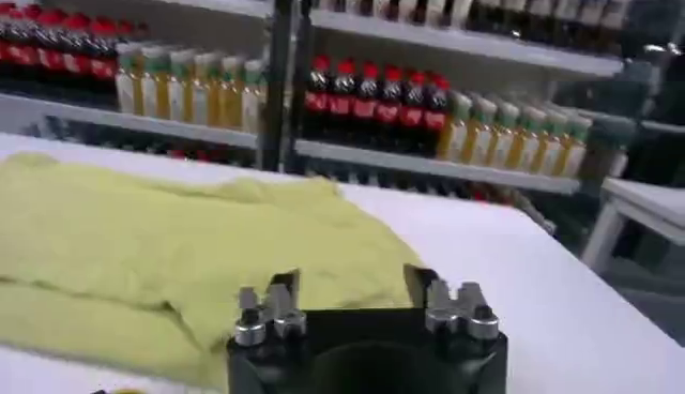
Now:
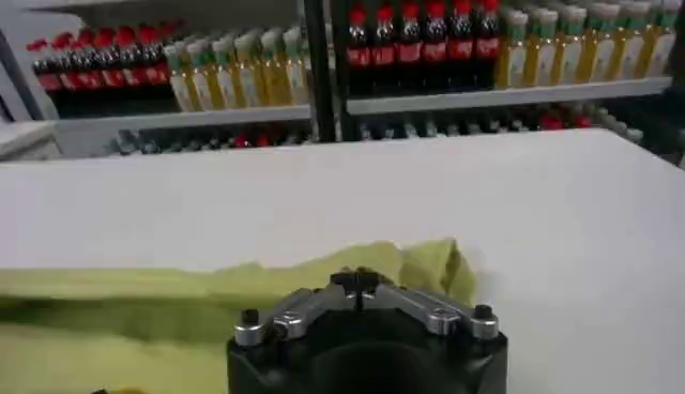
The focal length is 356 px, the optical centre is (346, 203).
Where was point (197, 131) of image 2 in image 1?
[135, 136]
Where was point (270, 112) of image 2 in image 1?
[216, 134]
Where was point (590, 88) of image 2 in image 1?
[516, 176]
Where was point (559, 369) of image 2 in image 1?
out of view
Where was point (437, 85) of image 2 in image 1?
[384, 144]
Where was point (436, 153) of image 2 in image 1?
[362, 202]
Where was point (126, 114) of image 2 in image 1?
[56, 100]
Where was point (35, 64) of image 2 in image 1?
out of view
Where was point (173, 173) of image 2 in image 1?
[79, 167]
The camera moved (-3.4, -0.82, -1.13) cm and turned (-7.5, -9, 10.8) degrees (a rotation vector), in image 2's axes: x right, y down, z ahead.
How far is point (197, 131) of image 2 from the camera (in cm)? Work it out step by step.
Same point in image 1: (135, 136)
Lens distortion: small
Corrected for the turn = (135, 136) rotated by (7.5, 9, -10.8) degrees = (188, 128)
Parallax in x = 188 - 197 = -9 px, too small to triangulate
Depth ≈ 136.1 cm
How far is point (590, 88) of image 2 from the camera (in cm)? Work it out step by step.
Same point in image 1: (516, 176)
Lens distortion: small
Corrected for the turn = (516, 176) rotated by (7.5, 9, -10.8) degrees = (582, 82)
Parallax in x = 582 - 590 = -8 px, too small to triangulate
Depth ≈ 97.0 cm
